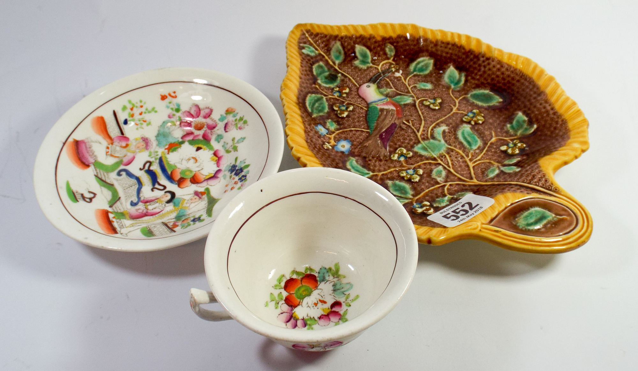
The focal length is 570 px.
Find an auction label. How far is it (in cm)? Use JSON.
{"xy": [462, 210], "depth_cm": 30.0}
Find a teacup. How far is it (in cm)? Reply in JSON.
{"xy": [309, 257], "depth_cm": 29.8}
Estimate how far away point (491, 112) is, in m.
0.374
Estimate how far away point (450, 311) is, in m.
0.298
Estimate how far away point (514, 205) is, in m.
0.293
